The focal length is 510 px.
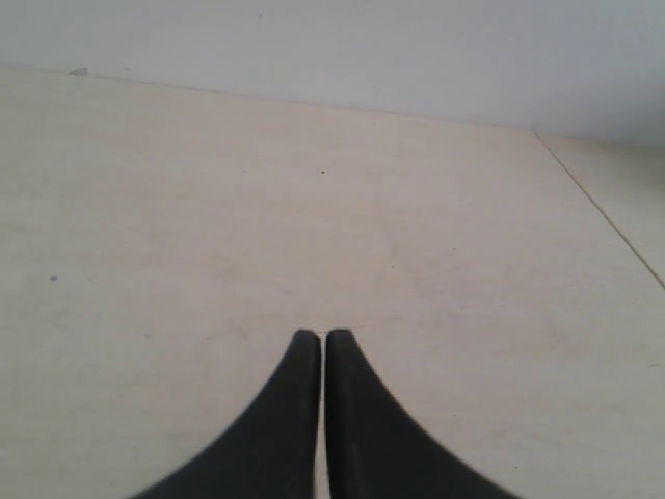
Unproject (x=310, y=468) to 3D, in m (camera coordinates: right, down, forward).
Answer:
(-0.003, 0.031, 0.067)

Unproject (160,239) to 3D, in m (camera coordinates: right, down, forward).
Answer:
(-0.136, 0.008, 0.409)

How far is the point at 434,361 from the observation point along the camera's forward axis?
0.35 metres

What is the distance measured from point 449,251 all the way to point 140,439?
292 millimetres

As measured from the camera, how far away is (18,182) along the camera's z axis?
44.2 cm

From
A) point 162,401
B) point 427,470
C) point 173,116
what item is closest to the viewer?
point 427,470

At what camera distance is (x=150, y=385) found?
0.986 feet

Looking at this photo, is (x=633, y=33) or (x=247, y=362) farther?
(x=633, y=33)

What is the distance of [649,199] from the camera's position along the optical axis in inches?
24.12

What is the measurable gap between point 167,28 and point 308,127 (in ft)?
0.66

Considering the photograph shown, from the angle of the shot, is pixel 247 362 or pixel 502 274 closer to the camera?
pixel 247 362

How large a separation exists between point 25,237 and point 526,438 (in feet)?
1.23

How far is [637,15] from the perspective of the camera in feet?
2.06

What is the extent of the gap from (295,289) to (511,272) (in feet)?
0.64

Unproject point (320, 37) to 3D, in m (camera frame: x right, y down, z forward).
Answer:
(-0.013, -0.234, 0.628)

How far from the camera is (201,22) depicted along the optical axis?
611 millimetres

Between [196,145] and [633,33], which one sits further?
[633,33]

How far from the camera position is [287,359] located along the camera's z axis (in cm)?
10.0

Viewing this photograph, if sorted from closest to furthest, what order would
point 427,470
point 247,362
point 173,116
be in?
1. point 427,470
2. point 247,362
3. point 173,116

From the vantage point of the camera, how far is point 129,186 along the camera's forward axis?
18.22 inches

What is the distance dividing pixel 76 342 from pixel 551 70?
2.066ft

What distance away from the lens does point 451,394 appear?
12.96 inches

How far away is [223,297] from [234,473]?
1.021 feet
